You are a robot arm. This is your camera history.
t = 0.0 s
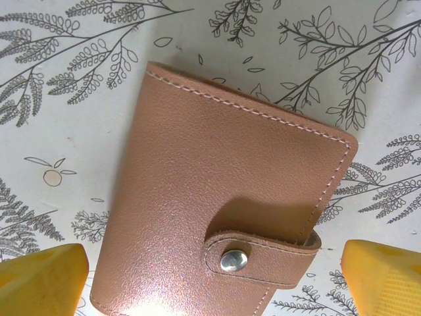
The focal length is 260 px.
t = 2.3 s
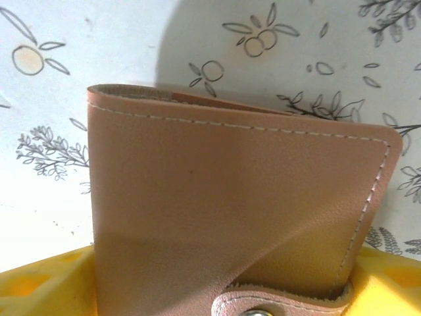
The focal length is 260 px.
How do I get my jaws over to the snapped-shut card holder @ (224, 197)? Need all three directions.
0.002 metres right, 0.036 metres up, 0.017 metres back
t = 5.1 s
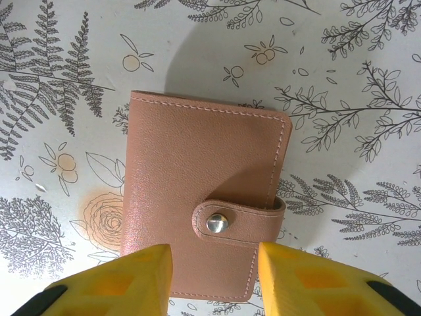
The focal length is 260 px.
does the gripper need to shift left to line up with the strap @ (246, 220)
no
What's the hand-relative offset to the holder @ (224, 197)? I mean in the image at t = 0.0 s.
0.003 metres right, 0.022 metres up, 0.005 metres forward
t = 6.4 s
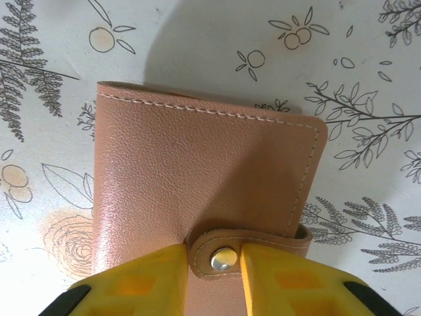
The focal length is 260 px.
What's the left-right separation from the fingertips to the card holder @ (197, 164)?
0.006 metres left
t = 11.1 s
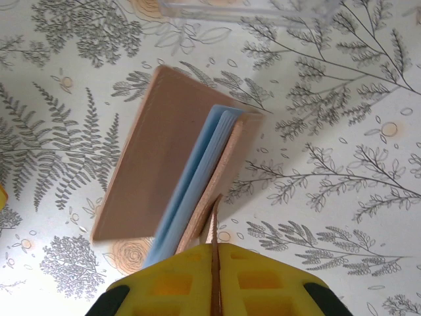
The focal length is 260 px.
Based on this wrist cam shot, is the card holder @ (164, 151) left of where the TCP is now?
yes
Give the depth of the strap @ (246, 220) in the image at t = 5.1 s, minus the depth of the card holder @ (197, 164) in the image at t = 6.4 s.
0.038 metres
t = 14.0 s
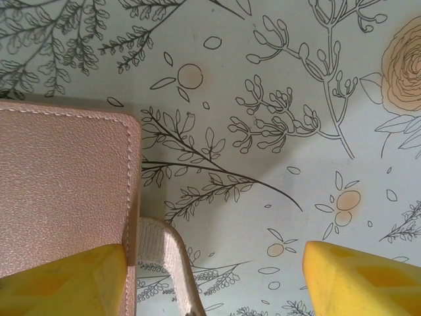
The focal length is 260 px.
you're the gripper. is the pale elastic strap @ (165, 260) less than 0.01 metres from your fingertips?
no
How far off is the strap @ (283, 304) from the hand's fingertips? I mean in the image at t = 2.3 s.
roughly 0.031 metres
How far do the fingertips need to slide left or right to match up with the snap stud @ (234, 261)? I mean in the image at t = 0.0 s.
0.007 metres right
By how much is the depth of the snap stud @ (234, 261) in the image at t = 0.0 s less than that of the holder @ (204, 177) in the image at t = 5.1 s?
0.023 metres
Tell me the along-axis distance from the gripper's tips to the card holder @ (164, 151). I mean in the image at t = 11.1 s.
roughly 0.047 metres
